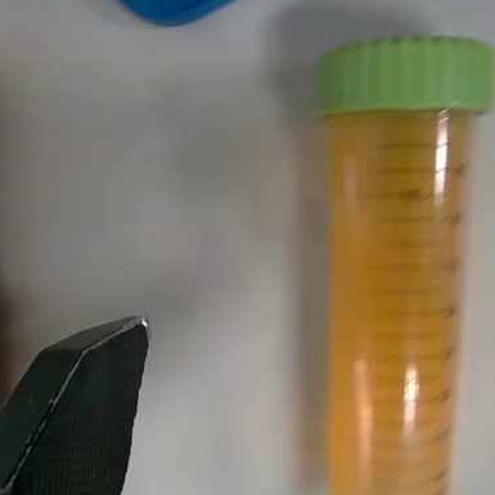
> The green screw cap: how long (meters)? Reply in plain English.
From one end to the other, the green screw cap is roughly 0.037 meters.
> Judging by the image, how wide do you think the green screw cap is (meters)? Reply in plain English.
The true width of the green screw cap is 0.014 meters.
> Say the depth of the green screw cap. In meters, please. Reply in plain English.
The distance between the lens and the green screw cap is 0.104 meters.
